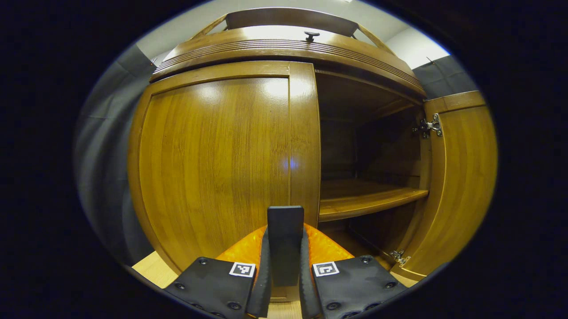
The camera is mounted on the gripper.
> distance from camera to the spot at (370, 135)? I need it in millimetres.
Roughly 408 millimetres.
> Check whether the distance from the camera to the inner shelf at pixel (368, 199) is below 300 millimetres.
Yes.
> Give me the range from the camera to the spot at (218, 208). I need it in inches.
Roughly 5.1 inches.
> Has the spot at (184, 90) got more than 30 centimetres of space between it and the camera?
No.
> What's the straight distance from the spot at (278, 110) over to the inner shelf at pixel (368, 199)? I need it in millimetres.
Roughly 199 millimetres.
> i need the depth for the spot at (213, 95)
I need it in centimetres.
Roughly 13.2 centimetres.
